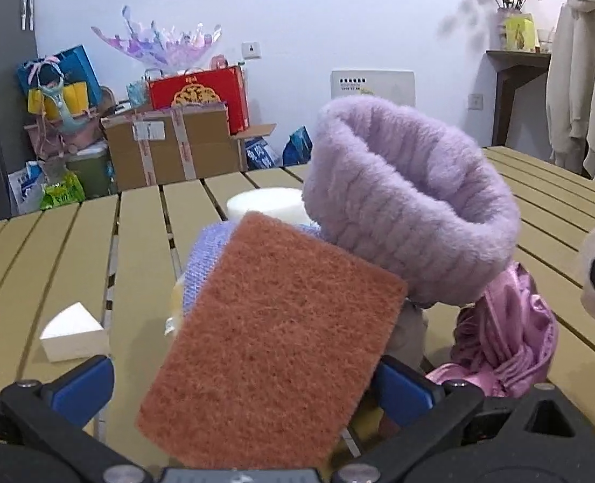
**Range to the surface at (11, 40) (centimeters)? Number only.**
154.7

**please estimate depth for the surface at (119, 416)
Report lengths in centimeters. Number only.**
17.9

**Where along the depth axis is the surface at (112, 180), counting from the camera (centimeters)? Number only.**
185.2

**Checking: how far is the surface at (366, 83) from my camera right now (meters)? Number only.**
1.950

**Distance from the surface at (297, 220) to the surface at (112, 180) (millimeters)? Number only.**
1838

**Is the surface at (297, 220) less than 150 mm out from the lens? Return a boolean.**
False

